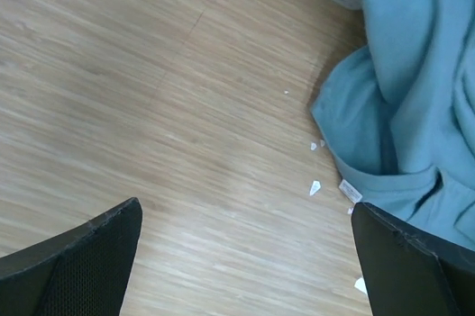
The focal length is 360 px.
How far must the end effector move forward until its tips are level with the shirt located at (428, 101)? [cm] Roughly is fine.
13 centimeters

Would you need to slide right to line up with the shirt located at (428, 101)? Yes or no?
Yes

